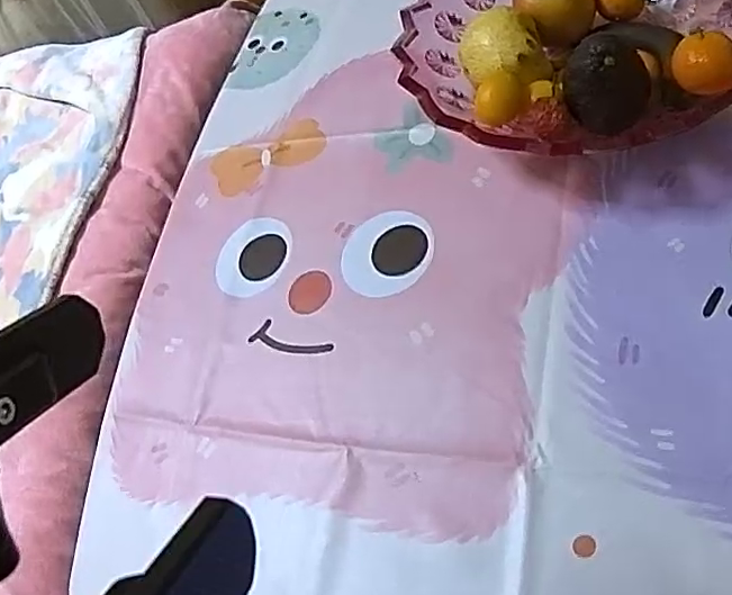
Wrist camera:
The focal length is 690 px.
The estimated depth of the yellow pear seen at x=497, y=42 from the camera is 17.1 inches.
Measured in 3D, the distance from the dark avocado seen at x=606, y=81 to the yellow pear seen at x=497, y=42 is 3.7 inches.
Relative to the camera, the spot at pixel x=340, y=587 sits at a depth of 15.0 inches.
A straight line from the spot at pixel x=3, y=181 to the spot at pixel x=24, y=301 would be 11.0 inches long.
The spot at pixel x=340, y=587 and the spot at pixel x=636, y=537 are 6.8 inches apart.
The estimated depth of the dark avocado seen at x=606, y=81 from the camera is 14.7 inches.
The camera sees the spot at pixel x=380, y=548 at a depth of 15.0 inches.
